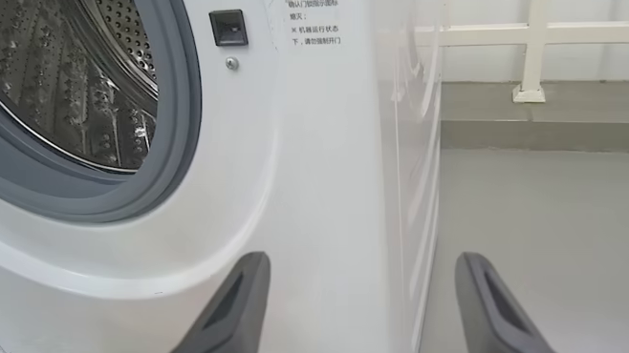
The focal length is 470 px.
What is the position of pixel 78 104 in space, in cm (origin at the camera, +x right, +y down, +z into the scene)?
(-32.0, -9.7, 65.6)

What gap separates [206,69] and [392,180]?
0.481ft

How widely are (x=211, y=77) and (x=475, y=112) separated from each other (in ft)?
2.815

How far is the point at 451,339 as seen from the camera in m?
0.608

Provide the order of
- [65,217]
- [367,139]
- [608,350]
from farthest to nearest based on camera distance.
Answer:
[608,350] → [65,217] → [367,139]

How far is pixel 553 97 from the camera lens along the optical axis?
1.084 metres

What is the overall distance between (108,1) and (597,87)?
1070 mm

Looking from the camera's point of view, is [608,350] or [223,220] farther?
[608,350]

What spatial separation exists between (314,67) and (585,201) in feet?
2.564

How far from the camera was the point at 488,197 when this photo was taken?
0.915 meters

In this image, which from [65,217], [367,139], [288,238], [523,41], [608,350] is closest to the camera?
[367,139]

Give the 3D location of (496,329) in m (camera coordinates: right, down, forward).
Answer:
(0.030, 0.025, 0.075)

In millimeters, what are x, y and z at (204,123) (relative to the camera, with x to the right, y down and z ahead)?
(-80, -38, 347)

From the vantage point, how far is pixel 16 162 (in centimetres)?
47.8

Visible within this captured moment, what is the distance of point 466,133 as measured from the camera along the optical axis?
1.058 metres

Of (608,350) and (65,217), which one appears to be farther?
(608,350)

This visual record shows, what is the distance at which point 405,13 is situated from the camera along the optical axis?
0.336m

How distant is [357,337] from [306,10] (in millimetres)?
264

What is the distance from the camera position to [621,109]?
1.018m

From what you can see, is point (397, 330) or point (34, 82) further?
point (34, 82)

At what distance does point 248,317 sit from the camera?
0.278 feet

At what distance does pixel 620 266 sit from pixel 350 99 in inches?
25.45

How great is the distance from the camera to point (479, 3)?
104.2 centimetres
